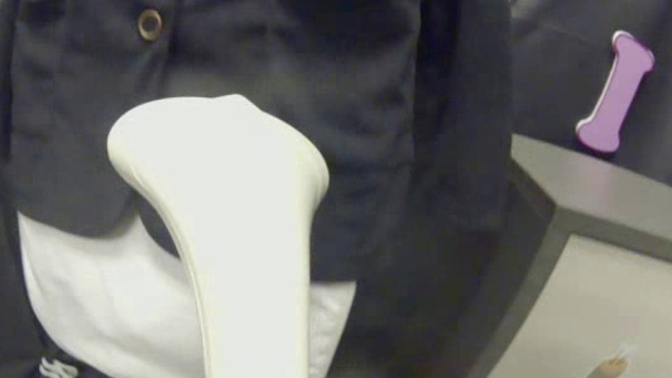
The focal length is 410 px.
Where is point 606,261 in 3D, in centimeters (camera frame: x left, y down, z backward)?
(-16.8, 4.2, -20.2)

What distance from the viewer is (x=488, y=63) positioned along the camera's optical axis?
0.878 feet

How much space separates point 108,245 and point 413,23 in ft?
0.906

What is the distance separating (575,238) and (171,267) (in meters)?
0.263

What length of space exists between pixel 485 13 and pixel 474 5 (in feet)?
0.036

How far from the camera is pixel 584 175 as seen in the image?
31.5 centimetres

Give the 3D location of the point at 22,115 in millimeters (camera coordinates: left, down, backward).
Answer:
(248, -78, -253)

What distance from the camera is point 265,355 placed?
0.111 metres

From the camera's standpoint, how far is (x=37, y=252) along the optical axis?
0.900ft

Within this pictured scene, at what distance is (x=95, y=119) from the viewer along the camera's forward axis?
245 mm

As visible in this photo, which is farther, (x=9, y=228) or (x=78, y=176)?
(x=9, y=228)

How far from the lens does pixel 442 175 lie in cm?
29.6

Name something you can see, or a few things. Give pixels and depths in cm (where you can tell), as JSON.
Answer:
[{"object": "white shirt", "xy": [116, 314], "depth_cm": 26.9}, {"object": "brownish button", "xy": [149, 23], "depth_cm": 23.4}, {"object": "white garment steamer", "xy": [236, 276], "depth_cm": 12.2}, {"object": "black jacket", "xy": [255, 10], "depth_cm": 23.4}, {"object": "cabinet", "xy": [636, 339]}]

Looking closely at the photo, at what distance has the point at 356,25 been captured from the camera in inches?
9.29

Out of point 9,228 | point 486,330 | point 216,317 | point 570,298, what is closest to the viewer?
point 216,317

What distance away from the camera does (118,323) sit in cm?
27.0
